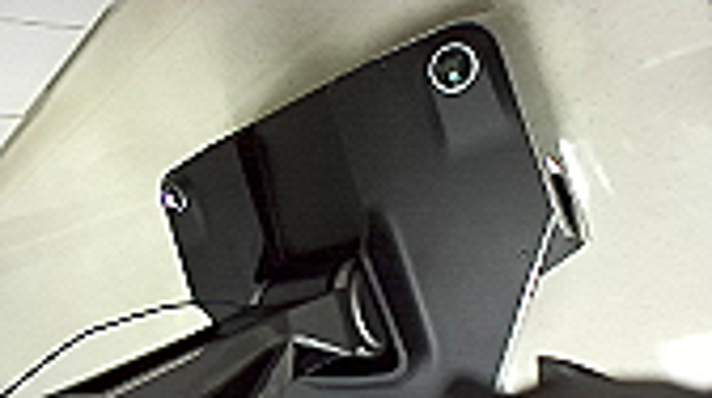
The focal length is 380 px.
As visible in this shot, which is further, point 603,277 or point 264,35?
point 264,35

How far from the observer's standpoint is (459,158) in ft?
1.530

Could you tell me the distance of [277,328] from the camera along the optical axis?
33.7cm

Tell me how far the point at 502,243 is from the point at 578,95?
1.160 ft

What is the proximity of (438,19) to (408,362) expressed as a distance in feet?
1.926

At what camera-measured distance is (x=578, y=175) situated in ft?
2.195

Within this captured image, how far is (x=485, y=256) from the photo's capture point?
0.468 m

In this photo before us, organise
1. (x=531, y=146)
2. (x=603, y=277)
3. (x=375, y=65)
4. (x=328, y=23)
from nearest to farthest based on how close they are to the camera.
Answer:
1. (x=531, y=146)
2. (x=375, y=65)
3. (x=603, y=277)
4. (x=328, y=23)

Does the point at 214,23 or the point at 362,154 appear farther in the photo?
the point at 214,23

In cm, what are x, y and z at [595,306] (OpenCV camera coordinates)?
(44.5, 20.1, 70.8)

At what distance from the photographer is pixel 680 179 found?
61.5 cm

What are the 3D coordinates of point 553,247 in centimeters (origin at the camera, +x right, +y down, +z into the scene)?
(22.9, 5.7, 44.2)

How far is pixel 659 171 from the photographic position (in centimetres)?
62.3

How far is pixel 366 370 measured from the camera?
1.752 ft

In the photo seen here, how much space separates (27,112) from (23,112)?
0.285 feet

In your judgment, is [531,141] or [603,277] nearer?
[531,141]

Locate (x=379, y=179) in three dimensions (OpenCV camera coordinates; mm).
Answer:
(32, -25, 513)

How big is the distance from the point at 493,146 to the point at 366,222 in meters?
0.190

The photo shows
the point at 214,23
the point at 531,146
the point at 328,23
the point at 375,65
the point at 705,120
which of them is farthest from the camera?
the point at 214,23

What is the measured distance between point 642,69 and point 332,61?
21.59 inches

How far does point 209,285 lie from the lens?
0.697 m

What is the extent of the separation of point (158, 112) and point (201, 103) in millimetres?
167

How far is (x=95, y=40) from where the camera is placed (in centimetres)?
109.6
